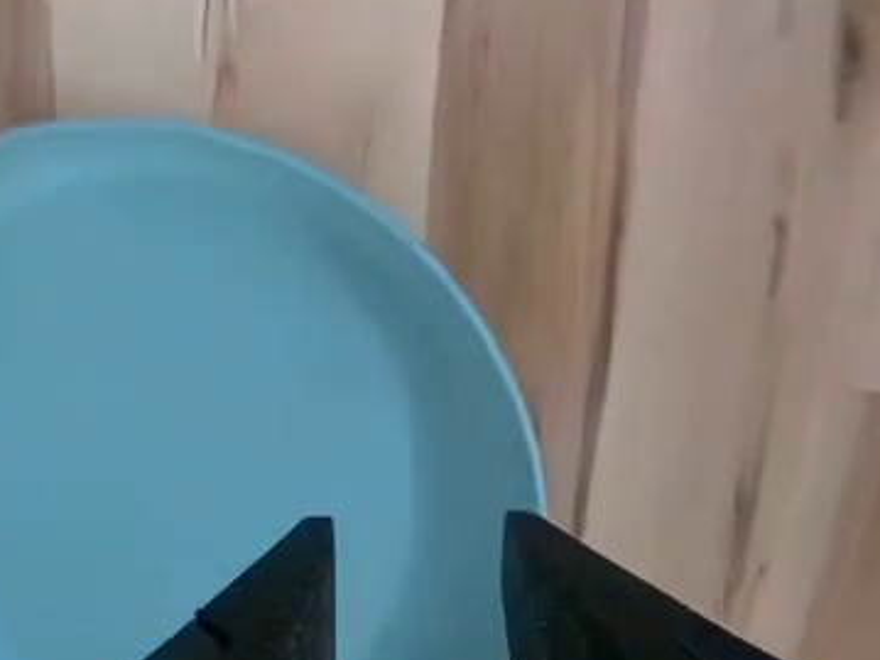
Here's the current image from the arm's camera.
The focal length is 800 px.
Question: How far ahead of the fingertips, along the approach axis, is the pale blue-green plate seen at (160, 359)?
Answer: 9.9cm.

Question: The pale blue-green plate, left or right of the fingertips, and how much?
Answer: Left: 5.8cm.

